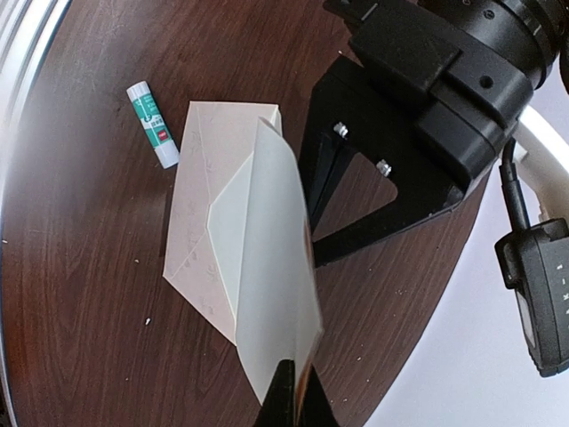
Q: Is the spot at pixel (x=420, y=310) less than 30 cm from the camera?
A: No
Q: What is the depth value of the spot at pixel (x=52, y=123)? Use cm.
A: Approximately 21.3 cm
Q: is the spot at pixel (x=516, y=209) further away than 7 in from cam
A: No
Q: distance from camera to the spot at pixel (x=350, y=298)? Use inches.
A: Approximately 16.6 in
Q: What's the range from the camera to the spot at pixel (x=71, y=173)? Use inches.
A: Approximately 9.2 in
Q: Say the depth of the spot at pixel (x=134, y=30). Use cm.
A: Approximately 22.3 cm
